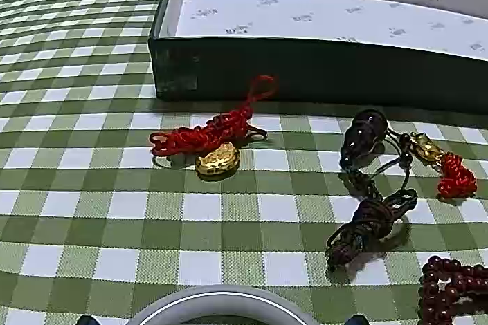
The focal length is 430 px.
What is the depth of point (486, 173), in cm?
18.1
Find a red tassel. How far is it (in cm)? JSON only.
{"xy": [456, 184], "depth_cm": 16.5}
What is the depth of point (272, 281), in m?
0.140
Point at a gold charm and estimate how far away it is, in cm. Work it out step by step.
Location: (221, 162)
Edge pixels: (198, 173), (238, 152)
Size in the image = √((238 - 198)² + (173 - 152)²) = 45 px
True size ≈ 1.9 cm
Distance from the camera = focal length × true size / size in the image = 430 × 1.9 / 45 = 18.2 cm
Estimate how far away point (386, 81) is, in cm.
20.3
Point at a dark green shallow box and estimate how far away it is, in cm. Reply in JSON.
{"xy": [340, 30], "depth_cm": 28.5}
